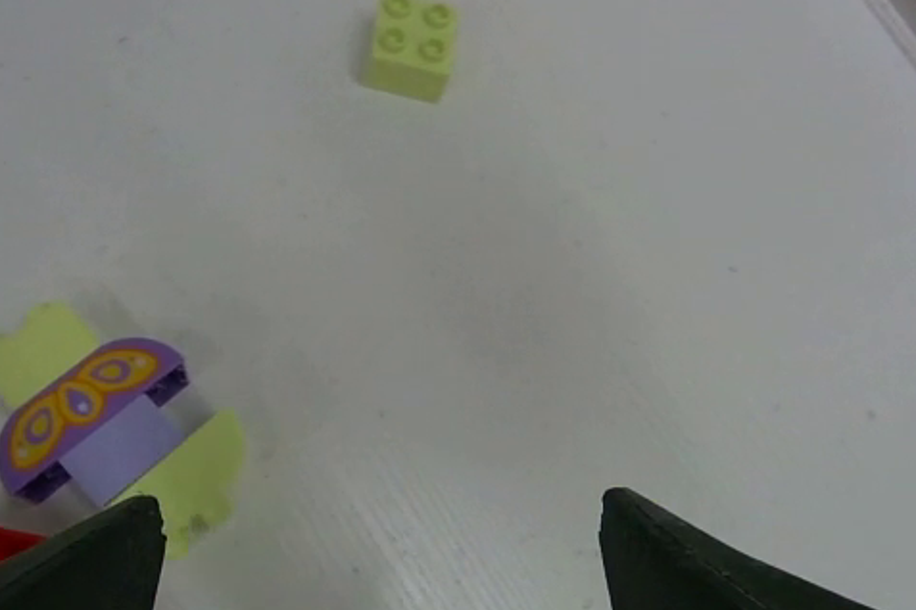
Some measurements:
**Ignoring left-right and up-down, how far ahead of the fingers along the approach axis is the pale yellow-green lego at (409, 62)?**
Around 0.208 m

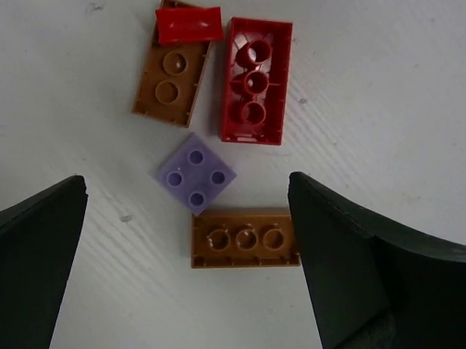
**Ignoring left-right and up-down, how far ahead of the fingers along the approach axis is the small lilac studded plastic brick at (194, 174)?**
Around 0.028 m

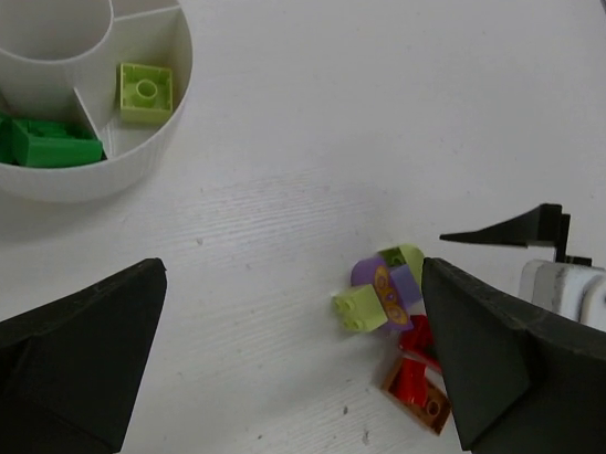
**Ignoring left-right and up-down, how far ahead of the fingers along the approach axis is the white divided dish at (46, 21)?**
Around 0.161 m

